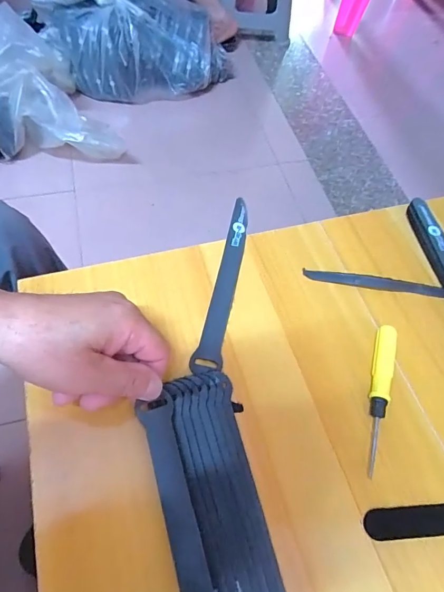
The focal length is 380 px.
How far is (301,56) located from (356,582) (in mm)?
1692

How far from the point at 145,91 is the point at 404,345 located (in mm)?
1205

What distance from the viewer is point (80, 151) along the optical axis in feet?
3.634

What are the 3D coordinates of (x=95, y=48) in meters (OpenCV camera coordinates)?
(-0.381, -0.744, 1.156)

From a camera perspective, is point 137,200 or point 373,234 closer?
point 373,234

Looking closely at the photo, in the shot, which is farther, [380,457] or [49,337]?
[380,457]

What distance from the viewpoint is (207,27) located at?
47.62 inches

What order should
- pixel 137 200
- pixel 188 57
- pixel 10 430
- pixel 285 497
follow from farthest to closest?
1. pixel 188 57
2. pixel 137 200
3. pixel 10 430
4. pixel 285 497

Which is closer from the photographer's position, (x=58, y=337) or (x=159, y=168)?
(x=58, y=337)

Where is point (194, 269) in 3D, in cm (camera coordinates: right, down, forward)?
(-2.6, -2.5, 36.4)

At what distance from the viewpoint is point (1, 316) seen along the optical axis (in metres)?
0.234

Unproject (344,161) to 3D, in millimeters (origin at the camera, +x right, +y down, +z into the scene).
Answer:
(386, -424, 1211)

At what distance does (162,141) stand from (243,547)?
1.165 metres

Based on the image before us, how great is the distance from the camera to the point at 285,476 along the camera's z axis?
0.283 m

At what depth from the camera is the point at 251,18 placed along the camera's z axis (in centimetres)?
145.0

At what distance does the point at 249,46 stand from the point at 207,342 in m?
1.555

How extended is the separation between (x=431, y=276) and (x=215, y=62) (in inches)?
47.43

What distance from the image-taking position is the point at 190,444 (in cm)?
28.0

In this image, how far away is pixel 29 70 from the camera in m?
0.979

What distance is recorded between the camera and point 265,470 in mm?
283

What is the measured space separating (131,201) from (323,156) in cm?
61.6

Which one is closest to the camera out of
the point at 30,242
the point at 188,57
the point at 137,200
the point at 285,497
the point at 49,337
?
the point at 49,337

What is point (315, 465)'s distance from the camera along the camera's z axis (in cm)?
28.9
